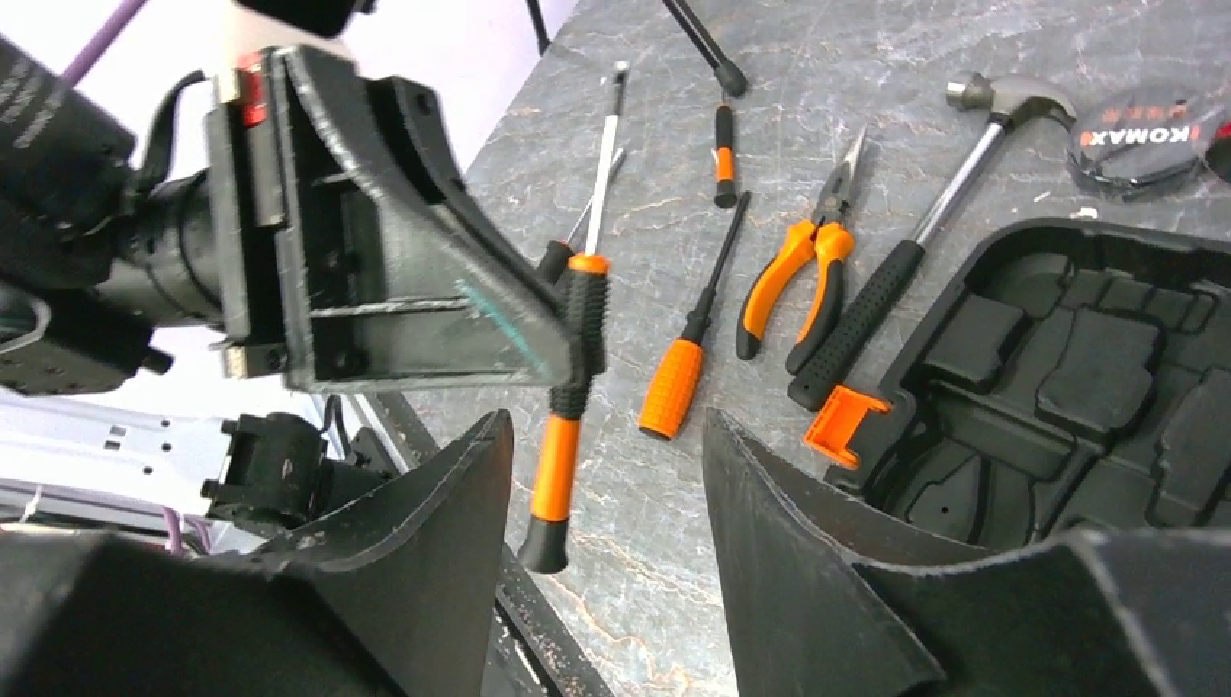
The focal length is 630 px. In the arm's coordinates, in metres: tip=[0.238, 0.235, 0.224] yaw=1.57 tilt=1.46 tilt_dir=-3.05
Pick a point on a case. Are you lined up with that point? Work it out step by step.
Case: pixel (1053, 427)
Spot straight below the gripper: (883, 573)
Offset right in the image ≈ 0.086 m
Offset up in the image ≈ 0.046 m
Image right, in the arm's axes = (cos(yaw), sin(yaw)) = (cos(1.57), sin(1.57)) = (0.001, 1.000)
Image up, in the arm's axes = (-sin(yaw), cos(yaw)) = (-1.000, 0.001)
Move = offset right * image right + offset up * image up = 0.086 * (0.001, 1.000) + 0.046 * (-1.000, 0.001) = (-0.046, 0.086) m
New position = tip + move = (0.238, 0.235) + (-0.046, 0.086) = (0.192, 0.321) m
Distance to move = sqrt((-0.046)^2 + 0.086^2) = 0.098 m
Lined up (within 0.02 m)? 0.098 >= 0.02, so no
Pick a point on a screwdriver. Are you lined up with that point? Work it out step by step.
Screwdriver: pixel (677, 376)
Spot straight below the gripper: (883, 573)
Offset right in the image ≈ -0.093 m
Offset up in the image ≈ 0.126 m
Image right, in the arm's axes = (cos(yaw), sin(yaw)) = (cos(1.57), sin(1.57)) = (0.001, 1.000)
Image up, in the arm's axes = (-sin(yaw), cos(yaw)) = (-1.000, 0.001)
Move = offset right * image right + offset up * image up = -0.093 * (0.001, 1.000) + 0.126 * (-1.000, 0.001) = (-0.126, -0.093) m
New position = tip + move = (0.238, 0.235) + (-0.126, -0.093) = (0.112, 0.142) m
Distance to move = sqrt((-0.126)^2 + (-0.093)^2) = 0.157 m
Lined up (within 0.02 m)? 0.157 >= 0.02, so no
